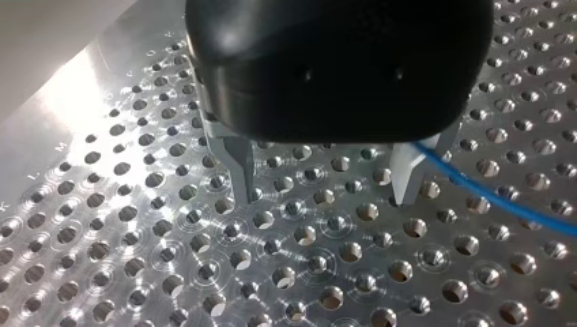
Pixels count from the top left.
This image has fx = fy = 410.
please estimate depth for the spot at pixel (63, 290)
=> I'd say 6.8 in.
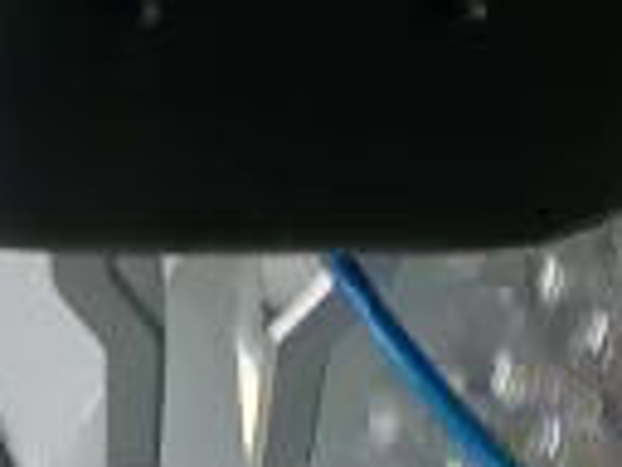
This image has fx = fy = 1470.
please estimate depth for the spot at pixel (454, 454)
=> I'd say 8.7 in.
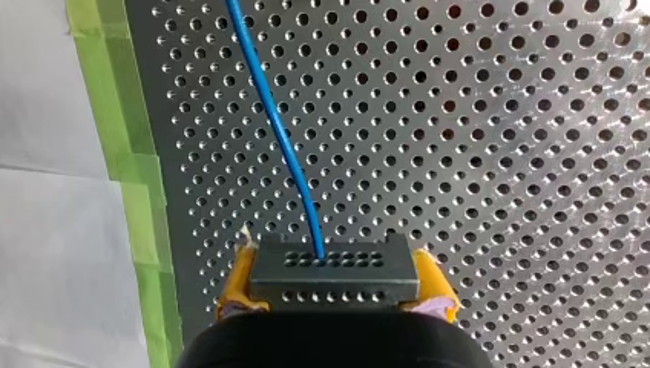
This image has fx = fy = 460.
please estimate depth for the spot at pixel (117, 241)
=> I'd say 17.1 in.
